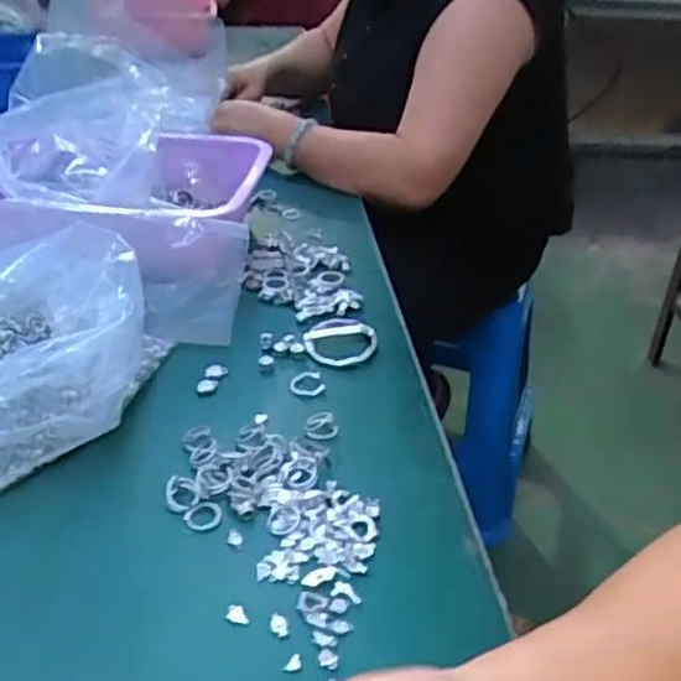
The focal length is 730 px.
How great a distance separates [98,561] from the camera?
41.0 cm

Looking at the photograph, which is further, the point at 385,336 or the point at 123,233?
the point at 385,336

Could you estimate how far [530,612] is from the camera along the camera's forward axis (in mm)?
1195

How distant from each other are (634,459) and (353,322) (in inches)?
51.23

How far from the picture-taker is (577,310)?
6.048 ft

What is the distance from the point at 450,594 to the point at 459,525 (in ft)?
0.16

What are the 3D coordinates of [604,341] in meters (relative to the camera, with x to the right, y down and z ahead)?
(0.652, 0.002, 1.798)

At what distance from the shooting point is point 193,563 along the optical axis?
0.42 meters

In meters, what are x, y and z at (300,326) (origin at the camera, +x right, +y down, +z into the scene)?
(-0.035, -0.012, 0.631)

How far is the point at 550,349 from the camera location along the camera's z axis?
5.847 feet

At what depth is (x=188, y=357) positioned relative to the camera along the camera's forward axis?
23.30 inches

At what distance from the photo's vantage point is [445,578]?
413 millimetres

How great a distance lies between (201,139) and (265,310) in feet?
0.81

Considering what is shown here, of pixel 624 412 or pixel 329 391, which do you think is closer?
pixel 329 391

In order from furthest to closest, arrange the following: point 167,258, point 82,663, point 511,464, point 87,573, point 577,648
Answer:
1. point 511,464
2. point 167,258
3. point 87,573
4. point 82,663
5. point 577,648

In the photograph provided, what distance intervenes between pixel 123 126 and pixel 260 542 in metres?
0.48

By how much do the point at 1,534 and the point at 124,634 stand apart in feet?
0.32

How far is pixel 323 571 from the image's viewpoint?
0.41m

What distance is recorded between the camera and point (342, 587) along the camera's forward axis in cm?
40.6

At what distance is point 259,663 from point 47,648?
0.11 m

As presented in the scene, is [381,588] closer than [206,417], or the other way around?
[381,588]

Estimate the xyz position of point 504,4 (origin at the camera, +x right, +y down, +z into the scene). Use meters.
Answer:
(0.161, -0.330, 0.715)

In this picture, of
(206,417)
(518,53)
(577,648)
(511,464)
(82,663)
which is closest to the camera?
(577,648)
